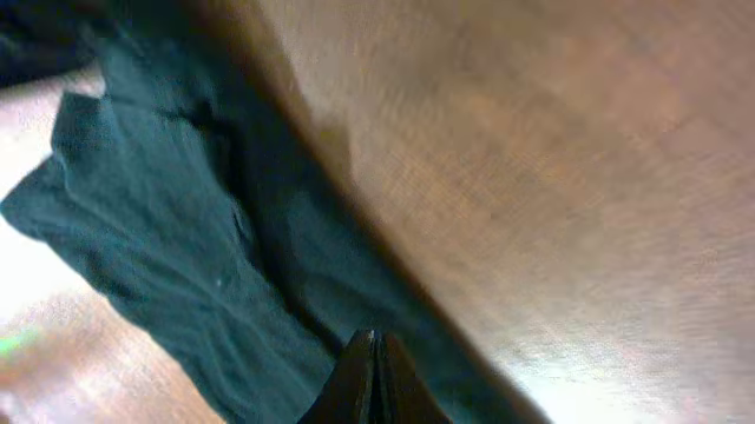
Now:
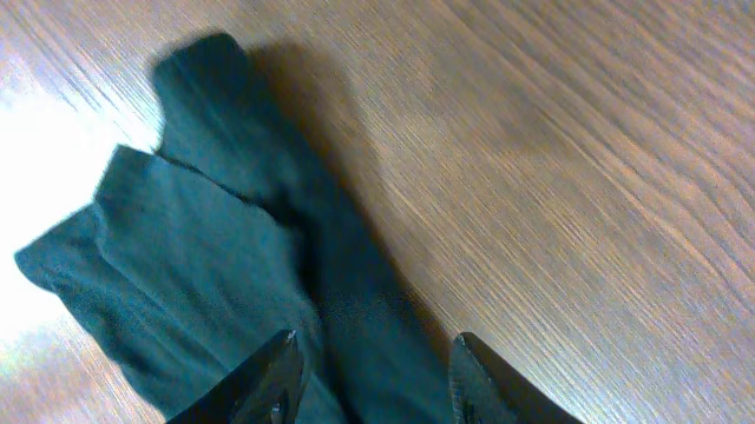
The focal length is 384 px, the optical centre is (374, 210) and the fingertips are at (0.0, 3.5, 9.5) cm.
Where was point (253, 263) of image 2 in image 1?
[190, 177]
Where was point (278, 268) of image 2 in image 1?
[210, 176]
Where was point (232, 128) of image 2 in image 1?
[150, 54]
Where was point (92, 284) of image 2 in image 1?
[70, 226]
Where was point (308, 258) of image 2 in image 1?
[233, 162]
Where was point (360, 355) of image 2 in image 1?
[290, 244]
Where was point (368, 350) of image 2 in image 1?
[297, 238]
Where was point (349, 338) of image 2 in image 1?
[280, 230]
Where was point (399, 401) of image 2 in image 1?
[329, 279]
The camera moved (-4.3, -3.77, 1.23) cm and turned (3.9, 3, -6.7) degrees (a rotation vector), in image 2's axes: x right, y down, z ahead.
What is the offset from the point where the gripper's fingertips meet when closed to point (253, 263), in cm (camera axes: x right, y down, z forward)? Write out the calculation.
In image 1: (190, 177)
Lens distortion: small
Without the rotation = (190, 177) rotated by (-3.9, -3, 6.7) degrees = (170, 180)
Disparity in x = 170 − 253 = -83 px
Pixels from centre = 170 − 374 = -204 px
Depth = (focal length × move right − pixels from centre × move ahead) ÷ disparity = (384 × (-4.3) − (-204) × 1.23) ÷ (-83) = (-1651.2 − (-250.92)) ÷ (-83) = -1400.28 ÷ (-83) = 16.9 cm
Right of the camera = (x − centre x) × depth ÷ focal length = (253 − 374) × 16.9 ÷ 384 = -5.3 cm
Down from the camera = (y − centre y) × depth ÷ focal length = (263 − 210) × 16.9 ÷ 384 = 2.3 cm
Offset = (right, down, depth) − fingertips = (-5.3, 2.3, 16.9) − (0.0, 3.5, 9.5) = (-5.3, -1.2, 7.4) cm
Between the fingers? no
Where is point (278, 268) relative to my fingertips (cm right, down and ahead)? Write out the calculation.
In image 1: (210, 176)
Lens distortion: small
Without the rotation = (210, 176) rotated by (-3.9, -3, 6.7) degrees = (190, 181)
Disparity in x = 190 − 278 = -88 px
Pixels from centre = 190 − 374 = -184 px
Depth = (focal length × move right − pixels from centre × move ahead) ÷ disparity = (384 × (-4.3) − (-184) × 1.23) ÷ (-88) = (-1651.2 − (-226.32)) ÷ (-88) = -1424.88 ÷ (-88) = 16.2 cm
Right of the camera = (x − centre x) × depth ÷ focal length = (278 − 374) × 16.2 ÷ 384 = -4.0 cm
Down from the camera = (y − centre y) × depth ÷ focal length = (268 − 210) × 16.2 ÷ 384 = 2.4 cm
Offset = (right, down, depth) − fingertips = (-4.0, 2.4, 16.2) − (0.0, 3.5, 9.5) = (-4.0, -1.1, 6.7) cm
Between the fingers? no
